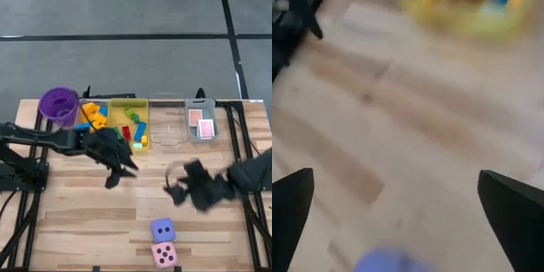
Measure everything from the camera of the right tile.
To center the gripper's aim on the purple die at 389,260, which vertical direction in the camera picture?
down

How far is the purple die at 389,260 in front of your fingers, counting only the gripper's forward direction?
14.9 cm

